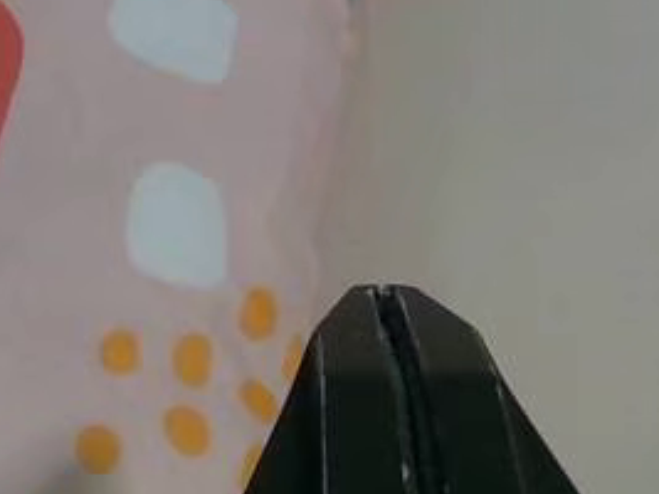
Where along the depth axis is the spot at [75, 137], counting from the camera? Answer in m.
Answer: The spot at [75, 137] sits about 0.298m away.
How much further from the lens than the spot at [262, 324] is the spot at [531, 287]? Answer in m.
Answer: 0.056m more distance.
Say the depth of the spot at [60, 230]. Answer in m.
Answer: Looks like 0.286m.
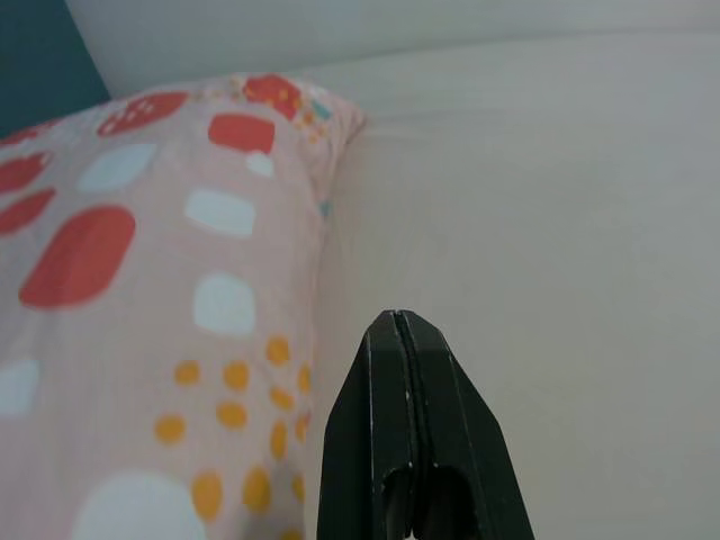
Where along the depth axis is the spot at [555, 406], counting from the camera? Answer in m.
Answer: The spot at [555, 406] sits about 0.249m away.
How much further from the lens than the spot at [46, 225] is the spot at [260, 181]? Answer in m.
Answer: 0.056m more distance.
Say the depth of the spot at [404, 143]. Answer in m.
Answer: Looks like 0.538m.
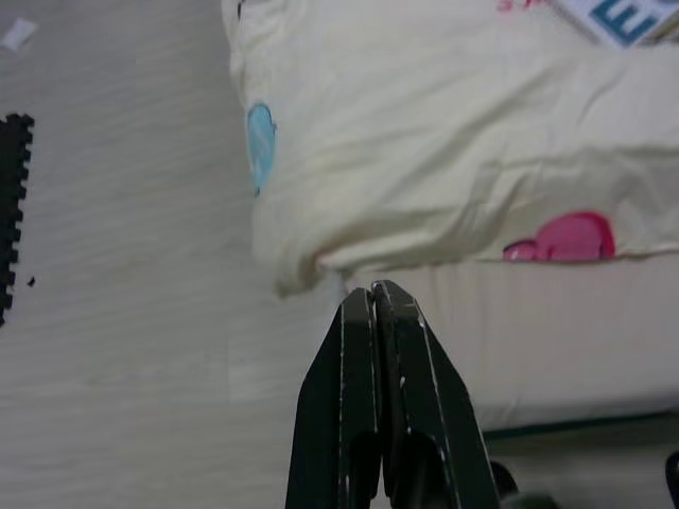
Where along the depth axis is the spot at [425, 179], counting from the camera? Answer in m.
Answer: The spot at [425, 179] sits about 0.294m away.
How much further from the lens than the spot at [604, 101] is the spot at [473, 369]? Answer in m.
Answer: 0.048m more distance.
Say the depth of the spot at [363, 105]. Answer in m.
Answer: Looks like 0.324m.
